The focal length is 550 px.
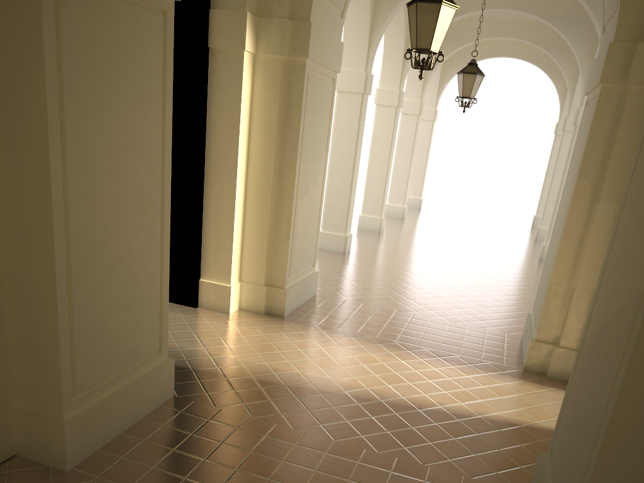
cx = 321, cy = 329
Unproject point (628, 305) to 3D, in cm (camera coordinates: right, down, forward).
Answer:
(170, -13, 305)

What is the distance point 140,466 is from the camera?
448 centimetres

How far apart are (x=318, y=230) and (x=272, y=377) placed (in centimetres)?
367

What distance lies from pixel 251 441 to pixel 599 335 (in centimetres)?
300

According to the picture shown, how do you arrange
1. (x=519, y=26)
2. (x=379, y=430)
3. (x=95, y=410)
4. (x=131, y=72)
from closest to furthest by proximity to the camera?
(x=131, y=72) < (x=95, y=410) < (x=379, y=430) < (x=519, y=26)

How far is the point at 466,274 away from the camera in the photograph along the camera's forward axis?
12.6 metres

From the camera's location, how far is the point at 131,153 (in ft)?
14.2

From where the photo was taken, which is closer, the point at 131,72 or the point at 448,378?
the point at 131,72

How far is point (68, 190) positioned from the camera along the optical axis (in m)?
3.78

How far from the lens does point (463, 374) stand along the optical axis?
7.06m

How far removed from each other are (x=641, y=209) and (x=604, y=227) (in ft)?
12.2

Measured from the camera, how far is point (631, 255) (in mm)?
3221

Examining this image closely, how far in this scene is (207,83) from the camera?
729cm

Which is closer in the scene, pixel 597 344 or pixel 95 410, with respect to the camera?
pixel 597 344

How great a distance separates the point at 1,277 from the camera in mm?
3951

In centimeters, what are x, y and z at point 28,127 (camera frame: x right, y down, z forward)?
(-189, -130, 355)

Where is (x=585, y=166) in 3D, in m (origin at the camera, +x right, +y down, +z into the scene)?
(3.14, -1.94, 6.56)

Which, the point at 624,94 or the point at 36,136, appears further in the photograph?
the point at 624,94

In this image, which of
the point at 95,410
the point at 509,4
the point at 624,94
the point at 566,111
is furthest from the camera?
the point at 566,111

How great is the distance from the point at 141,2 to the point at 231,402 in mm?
3580

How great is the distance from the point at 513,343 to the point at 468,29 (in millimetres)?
13734

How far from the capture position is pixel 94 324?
4.33 m

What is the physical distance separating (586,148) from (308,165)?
12.2 feet
